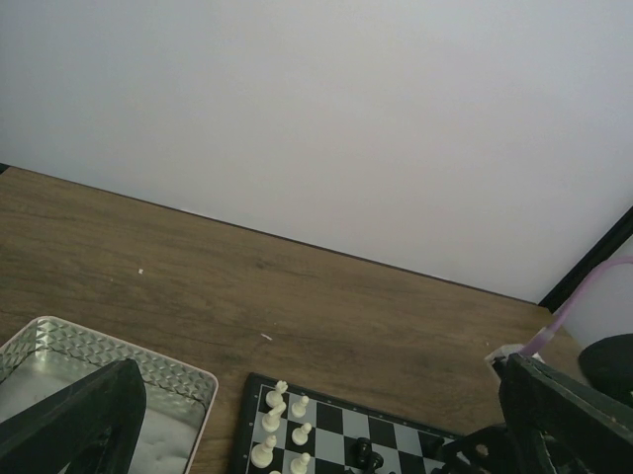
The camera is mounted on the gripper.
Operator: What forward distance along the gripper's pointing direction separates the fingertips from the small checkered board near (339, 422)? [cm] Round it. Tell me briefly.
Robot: That'd be 22 cm.
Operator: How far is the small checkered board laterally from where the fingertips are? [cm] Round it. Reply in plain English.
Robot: 2 cm right to line up with the small checkered board.
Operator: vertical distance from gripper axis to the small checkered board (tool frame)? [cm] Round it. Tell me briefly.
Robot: 28 cm down in the wrist view.
